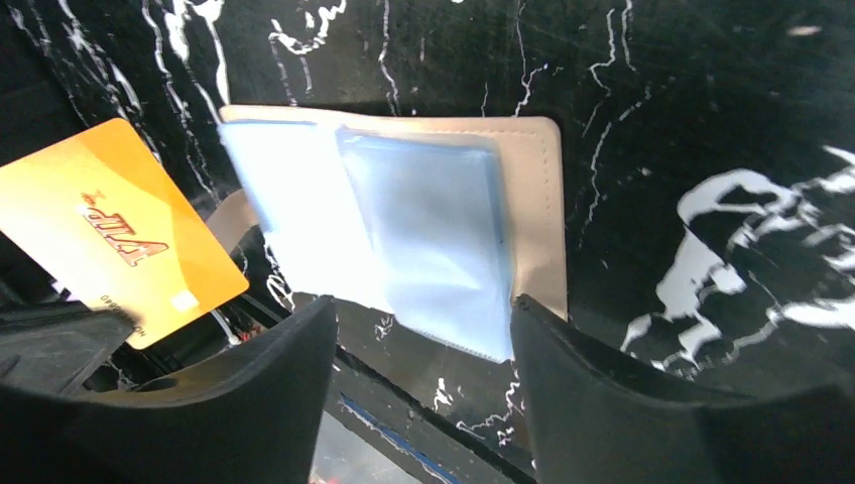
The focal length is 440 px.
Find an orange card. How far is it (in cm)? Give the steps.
Pixel: (99, 217)
Endpoints: (44, 149), (179, 327)
Size in the image = √((179 − 44)² + (327 − 149)²) = 223 px
Physical size ≈ 8.1 cm
Depth = focal length × physical size / size in the image = 440 × 8.1 / 223 = 16.0 cm
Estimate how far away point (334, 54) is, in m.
0.144
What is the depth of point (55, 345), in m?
0.164
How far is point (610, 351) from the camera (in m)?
0.094
